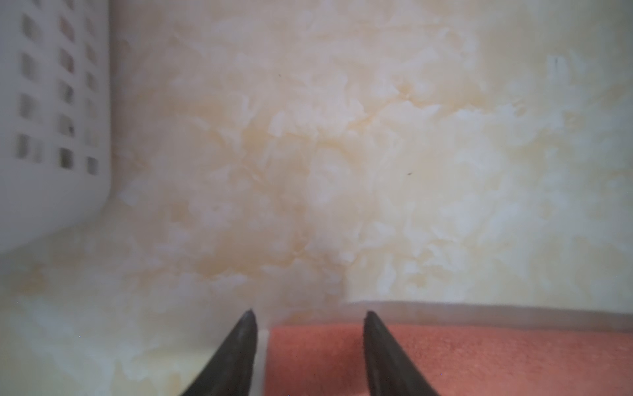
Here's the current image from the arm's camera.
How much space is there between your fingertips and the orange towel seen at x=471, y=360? About 3.1 in from the orange towel.
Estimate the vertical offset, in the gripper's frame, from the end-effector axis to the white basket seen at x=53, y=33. About 3.9 in up.
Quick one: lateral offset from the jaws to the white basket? 3.1 in left, more or less.
